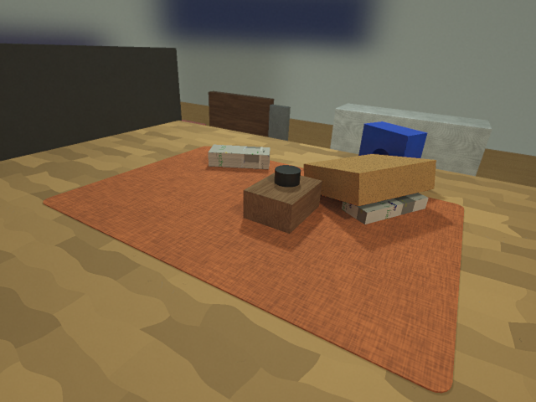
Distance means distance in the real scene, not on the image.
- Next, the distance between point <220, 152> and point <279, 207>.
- approx. 24 centimeters
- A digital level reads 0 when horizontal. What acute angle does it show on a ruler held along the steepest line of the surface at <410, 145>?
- approx. 89°
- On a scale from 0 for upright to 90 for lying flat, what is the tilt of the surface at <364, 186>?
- approx. 13°
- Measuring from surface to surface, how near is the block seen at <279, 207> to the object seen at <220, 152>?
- approx. 11 centimeters
